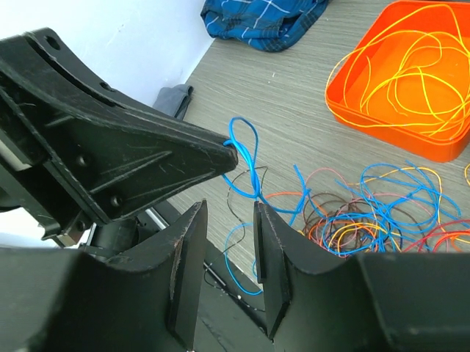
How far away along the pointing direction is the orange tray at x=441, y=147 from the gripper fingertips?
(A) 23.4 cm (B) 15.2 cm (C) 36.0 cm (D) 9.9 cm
(B)
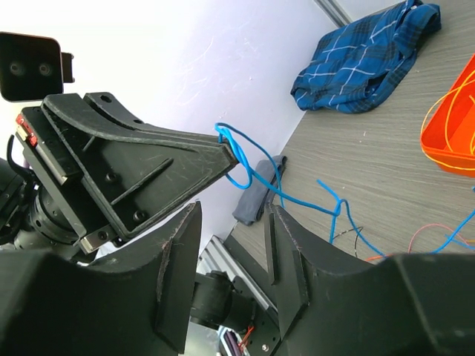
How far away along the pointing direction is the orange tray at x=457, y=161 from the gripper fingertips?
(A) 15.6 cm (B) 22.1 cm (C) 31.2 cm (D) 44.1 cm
(A)
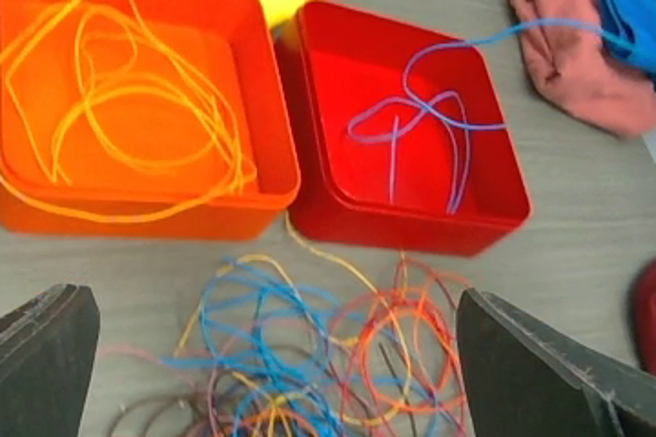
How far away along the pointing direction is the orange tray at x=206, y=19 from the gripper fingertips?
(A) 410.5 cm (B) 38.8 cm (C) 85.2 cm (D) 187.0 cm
(B)
